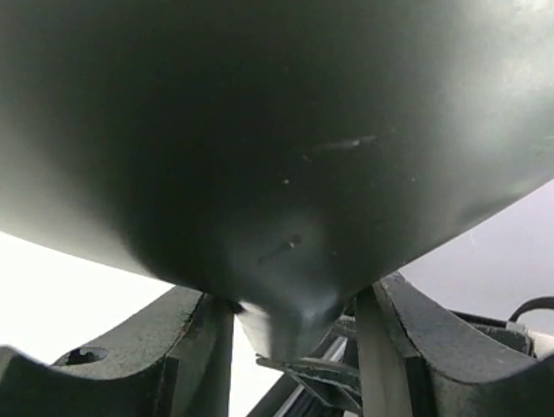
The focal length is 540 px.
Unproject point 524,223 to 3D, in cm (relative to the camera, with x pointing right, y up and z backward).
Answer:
(35.7, -2.2, -77.6)

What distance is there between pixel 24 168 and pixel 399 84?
0.05 meters

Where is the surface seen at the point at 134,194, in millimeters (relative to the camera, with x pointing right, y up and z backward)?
(-21, 2, -82)

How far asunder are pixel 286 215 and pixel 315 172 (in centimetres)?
1.1

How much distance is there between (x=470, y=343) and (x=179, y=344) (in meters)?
0.05

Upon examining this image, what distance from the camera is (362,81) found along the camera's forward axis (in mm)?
66

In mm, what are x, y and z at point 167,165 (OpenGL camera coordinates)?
(-15, 6, -77)

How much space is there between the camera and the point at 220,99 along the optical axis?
68mm

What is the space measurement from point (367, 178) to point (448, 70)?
0.02 meters

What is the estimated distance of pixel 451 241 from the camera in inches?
33.58

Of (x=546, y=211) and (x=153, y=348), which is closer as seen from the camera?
(x=153, y=348)

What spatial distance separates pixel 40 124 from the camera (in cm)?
7.1

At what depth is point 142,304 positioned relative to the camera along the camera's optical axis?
42.6cm

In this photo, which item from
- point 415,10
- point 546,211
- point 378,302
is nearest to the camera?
point 415,10

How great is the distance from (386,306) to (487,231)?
2.519 feet

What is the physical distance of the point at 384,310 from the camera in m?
0.10

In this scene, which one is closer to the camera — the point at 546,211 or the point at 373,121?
the point at 373,121

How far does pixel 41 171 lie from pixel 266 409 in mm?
503

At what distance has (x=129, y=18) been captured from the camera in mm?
60

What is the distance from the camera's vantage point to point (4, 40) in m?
0.06

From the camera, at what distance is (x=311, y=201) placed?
82 mm

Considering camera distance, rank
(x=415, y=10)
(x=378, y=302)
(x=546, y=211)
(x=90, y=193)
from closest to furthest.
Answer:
(x=415, y=10) < (x=90, y=193) < (x=378, y=302) < (x=546, y=211)
